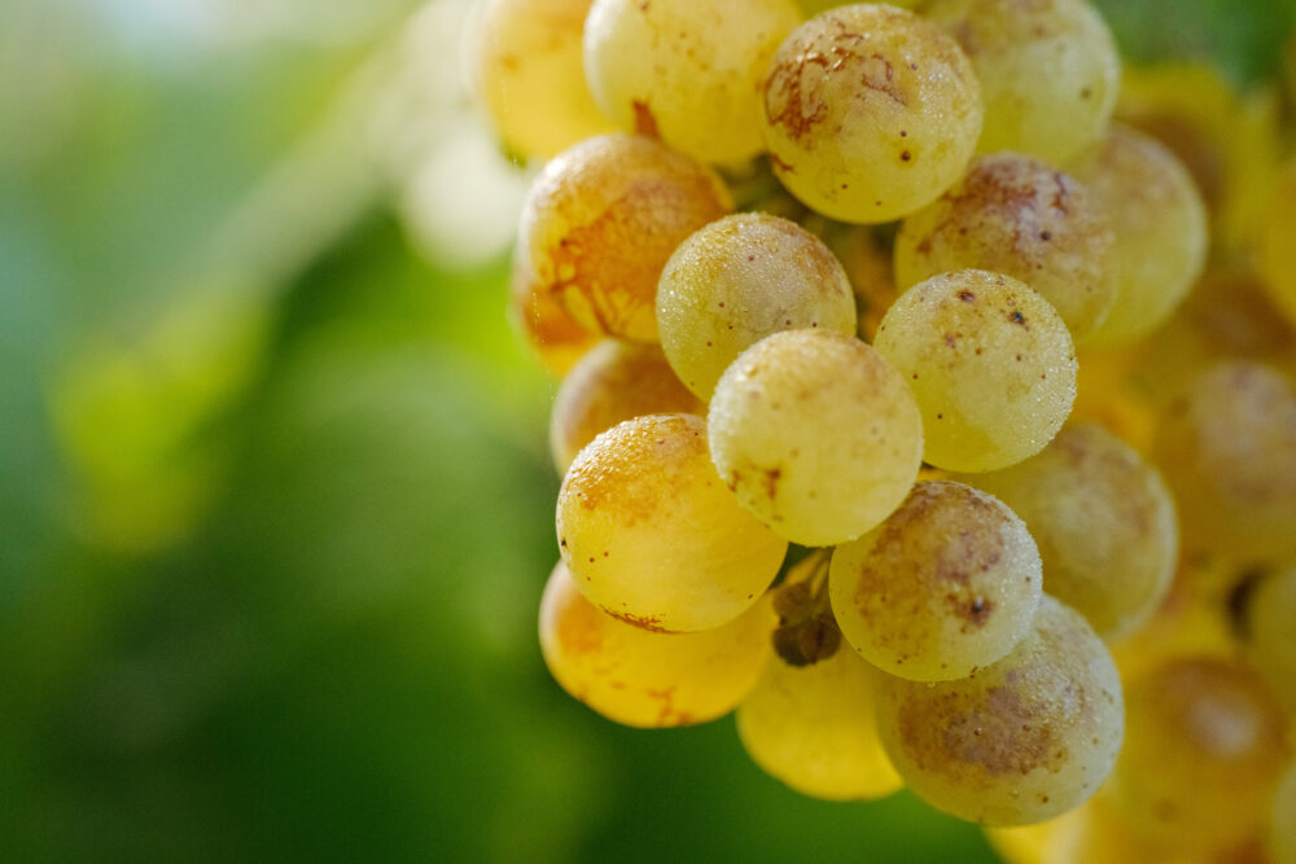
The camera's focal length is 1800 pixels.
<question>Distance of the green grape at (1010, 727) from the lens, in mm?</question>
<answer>Somewhere near 113 mm.</answer>
